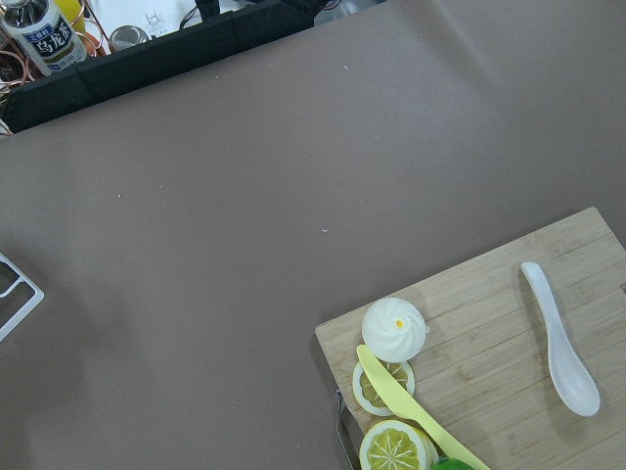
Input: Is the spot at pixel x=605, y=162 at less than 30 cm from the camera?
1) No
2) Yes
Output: 1
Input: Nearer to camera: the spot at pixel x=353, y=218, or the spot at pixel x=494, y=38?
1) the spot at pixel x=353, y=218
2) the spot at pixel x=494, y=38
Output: 1
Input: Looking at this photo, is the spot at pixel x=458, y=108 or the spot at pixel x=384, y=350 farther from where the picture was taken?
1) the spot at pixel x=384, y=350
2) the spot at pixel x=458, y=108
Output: 2
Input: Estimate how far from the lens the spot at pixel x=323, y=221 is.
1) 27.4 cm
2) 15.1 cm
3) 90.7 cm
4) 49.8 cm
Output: 4
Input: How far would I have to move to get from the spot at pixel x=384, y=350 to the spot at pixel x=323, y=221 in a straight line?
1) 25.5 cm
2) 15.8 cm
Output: 2
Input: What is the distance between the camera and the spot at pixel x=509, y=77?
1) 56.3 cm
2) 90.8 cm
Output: 1
